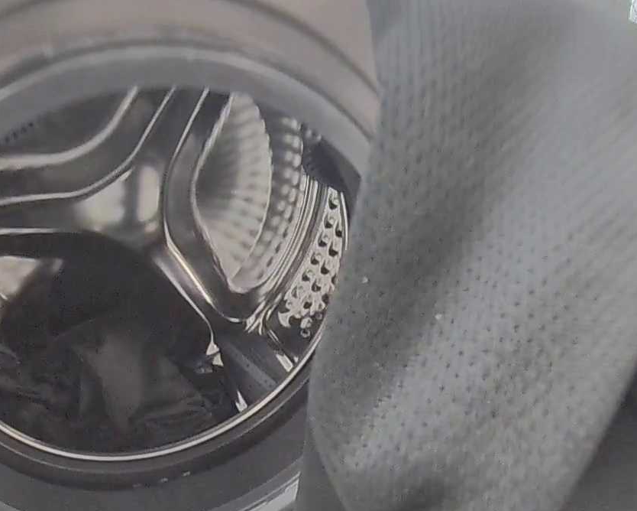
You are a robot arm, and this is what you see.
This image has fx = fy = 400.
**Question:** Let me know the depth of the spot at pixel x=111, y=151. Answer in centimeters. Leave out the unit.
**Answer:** 39.9

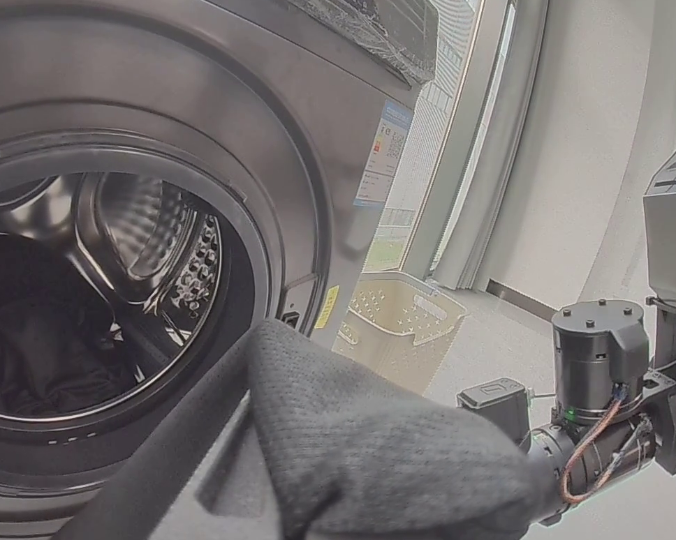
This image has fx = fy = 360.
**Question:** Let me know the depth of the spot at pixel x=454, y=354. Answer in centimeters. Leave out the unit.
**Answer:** 149.5

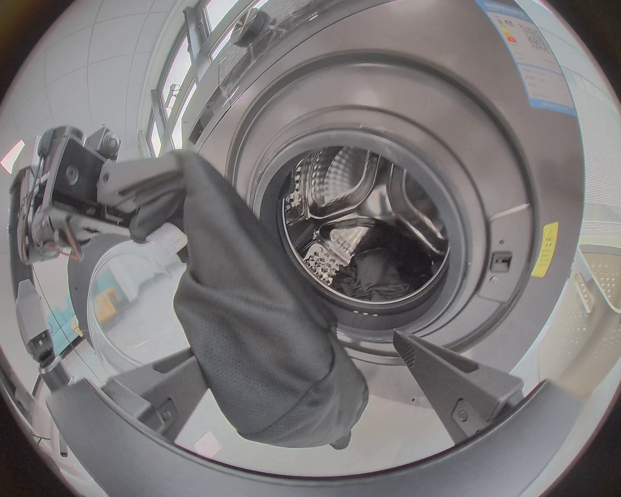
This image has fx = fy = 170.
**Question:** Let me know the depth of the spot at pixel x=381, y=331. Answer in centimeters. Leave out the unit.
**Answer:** 24.7

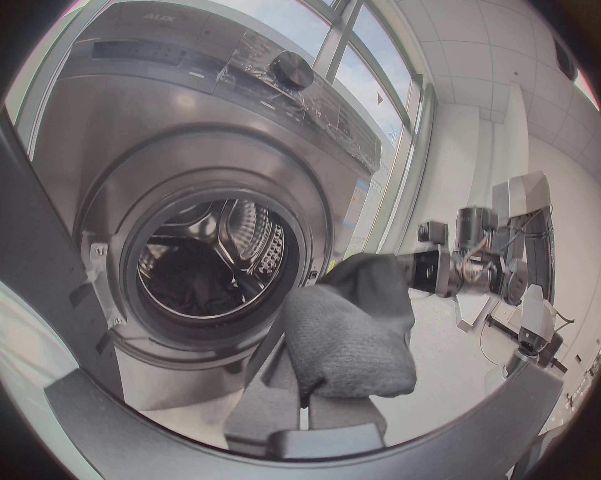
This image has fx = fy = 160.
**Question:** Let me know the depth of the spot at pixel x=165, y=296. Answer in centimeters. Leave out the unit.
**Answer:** 36.3

